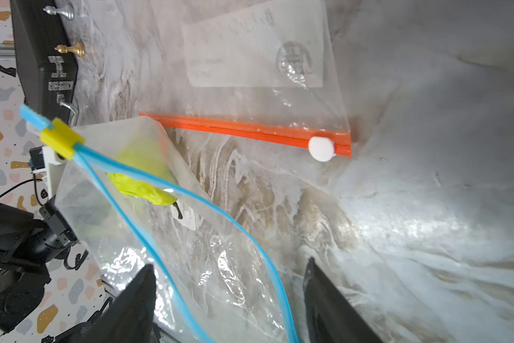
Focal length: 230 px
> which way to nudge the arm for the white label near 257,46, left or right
Right, as far as I can tell.
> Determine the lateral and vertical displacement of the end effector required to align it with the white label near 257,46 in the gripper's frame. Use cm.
It's 1.8 centimeters to the right and 6.9 centimeters up.
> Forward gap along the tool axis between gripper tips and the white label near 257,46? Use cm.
11.9 centimeters more.
